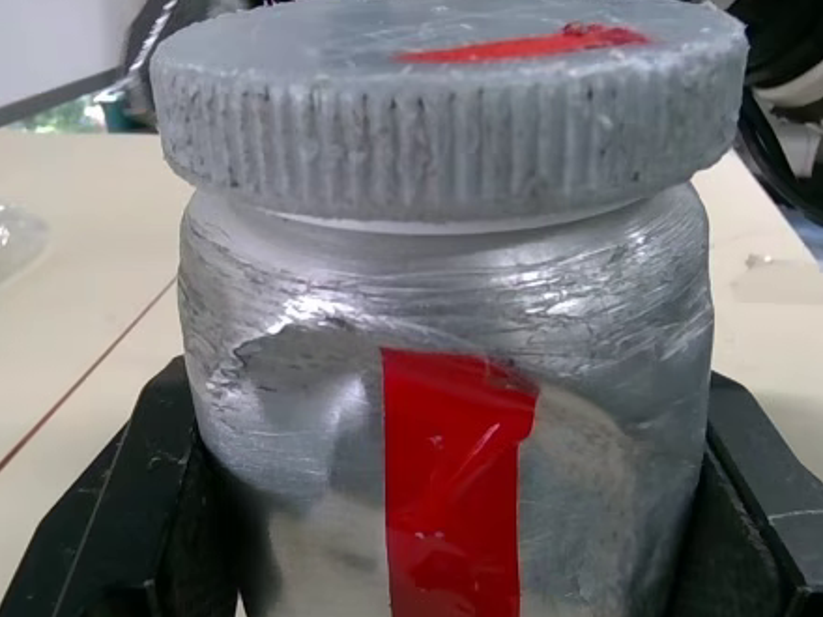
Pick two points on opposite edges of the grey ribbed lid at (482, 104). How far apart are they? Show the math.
Actual size ≈ 4.7 cm
Edge pixels: (156, 104), (737, 104)
Apparent size = 737 - 156 = 581 px
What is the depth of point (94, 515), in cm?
6.3
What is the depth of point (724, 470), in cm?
6.7
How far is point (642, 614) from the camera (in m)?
0.069
